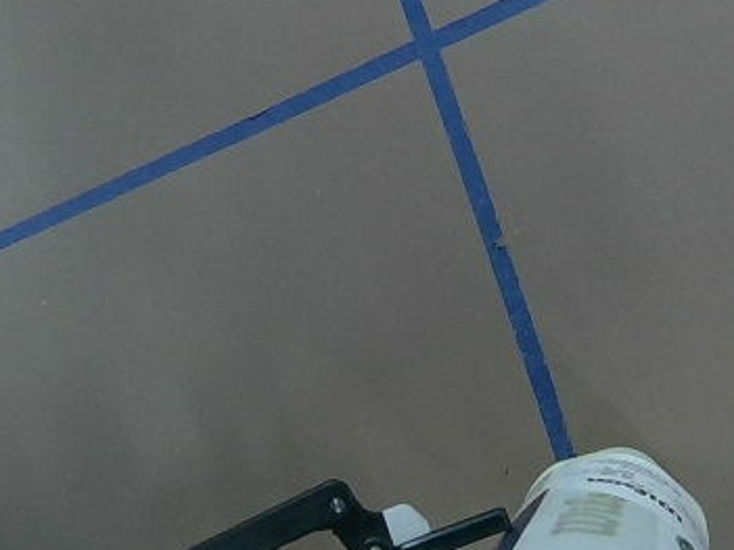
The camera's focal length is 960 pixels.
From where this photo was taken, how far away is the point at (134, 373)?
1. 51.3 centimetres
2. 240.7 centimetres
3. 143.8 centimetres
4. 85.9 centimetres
1
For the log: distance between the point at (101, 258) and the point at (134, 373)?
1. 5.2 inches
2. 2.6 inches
2
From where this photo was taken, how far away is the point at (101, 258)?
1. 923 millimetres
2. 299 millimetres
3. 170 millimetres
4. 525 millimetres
4
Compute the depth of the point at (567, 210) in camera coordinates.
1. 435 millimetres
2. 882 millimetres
1
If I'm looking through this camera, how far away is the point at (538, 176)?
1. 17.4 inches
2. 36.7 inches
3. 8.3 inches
1
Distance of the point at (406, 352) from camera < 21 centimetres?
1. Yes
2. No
2
